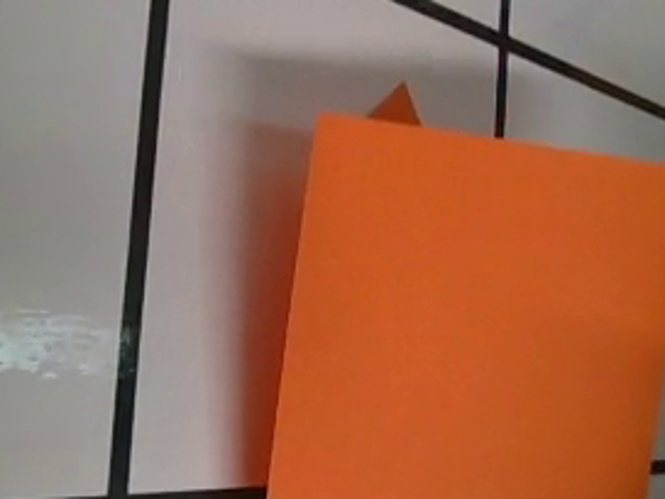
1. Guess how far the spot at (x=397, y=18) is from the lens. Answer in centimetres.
20.1 cm
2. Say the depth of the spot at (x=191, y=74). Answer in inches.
6.3 in
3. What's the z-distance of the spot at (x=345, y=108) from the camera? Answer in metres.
0.189 m
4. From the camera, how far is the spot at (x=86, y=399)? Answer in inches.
5.7 in
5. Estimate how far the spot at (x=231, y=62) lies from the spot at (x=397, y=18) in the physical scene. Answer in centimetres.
4.8 cm
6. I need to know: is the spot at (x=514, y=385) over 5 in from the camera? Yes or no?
Yes
